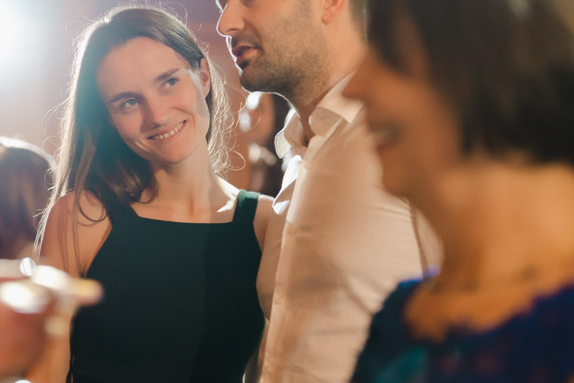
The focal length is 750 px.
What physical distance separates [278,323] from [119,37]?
0.84m

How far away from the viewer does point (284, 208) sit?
5.92ft

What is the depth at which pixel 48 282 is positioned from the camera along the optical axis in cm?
65

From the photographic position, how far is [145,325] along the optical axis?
1672mm

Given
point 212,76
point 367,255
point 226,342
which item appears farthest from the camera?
point 212,76

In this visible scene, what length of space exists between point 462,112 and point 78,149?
1397 mm

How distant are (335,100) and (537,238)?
40.0 inches

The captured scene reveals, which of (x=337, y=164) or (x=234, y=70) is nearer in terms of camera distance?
(x=337, y=164)

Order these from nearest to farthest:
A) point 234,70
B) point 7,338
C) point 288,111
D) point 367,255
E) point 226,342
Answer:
point 7,338, point 367,255, point 226,342, point 288,111, point 234,70

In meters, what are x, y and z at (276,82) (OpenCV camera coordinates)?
(-0.03, -0.27, 1.86)

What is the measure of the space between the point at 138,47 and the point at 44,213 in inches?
20.9

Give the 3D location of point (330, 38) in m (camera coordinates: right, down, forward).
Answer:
(0.11, -0.38, 1.88)

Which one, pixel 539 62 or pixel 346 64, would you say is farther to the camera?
pixel 346 64

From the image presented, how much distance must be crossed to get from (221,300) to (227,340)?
0.31ft

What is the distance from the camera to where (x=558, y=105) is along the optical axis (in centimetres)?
69

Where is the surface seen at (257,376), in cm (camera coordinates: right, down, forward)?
(-11, 65, 264)

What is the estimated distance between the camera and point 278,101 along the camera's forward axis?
3.20 meters

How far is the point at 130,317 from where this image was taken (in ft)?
5.49

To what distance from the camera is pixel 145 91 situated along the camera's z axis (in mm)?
1818

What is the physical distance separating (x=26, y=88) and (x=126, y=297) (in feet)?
18.3

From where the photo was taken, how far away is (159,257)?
1.74m

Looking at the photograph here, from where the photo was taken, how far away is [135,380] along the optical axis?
1.64 metres

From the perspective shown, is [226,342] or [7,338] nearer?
[7,338]
